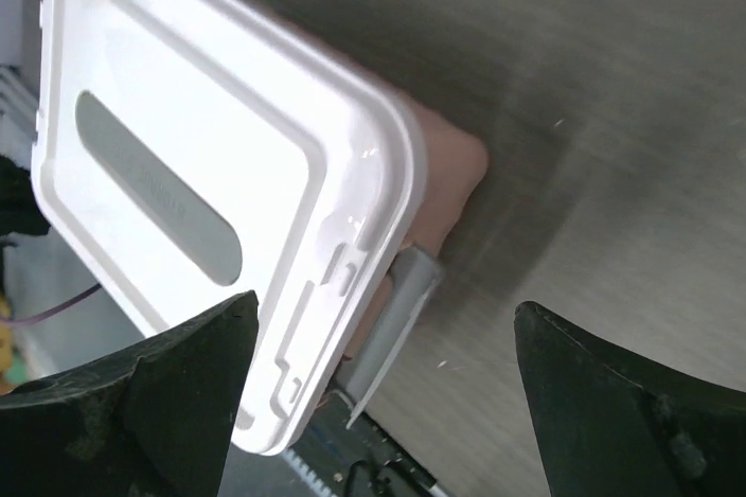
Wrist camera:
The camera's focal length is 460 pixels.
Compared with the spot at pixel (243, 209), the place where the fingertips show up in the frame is lower.
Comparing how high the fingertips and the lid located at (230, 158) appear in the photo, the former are lower.
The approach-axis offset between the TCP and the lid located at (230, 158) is 85 millimeters.
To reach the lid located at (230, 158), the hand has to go left.
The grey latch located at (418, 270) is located 66 millimeters from the end effector's fingertips.
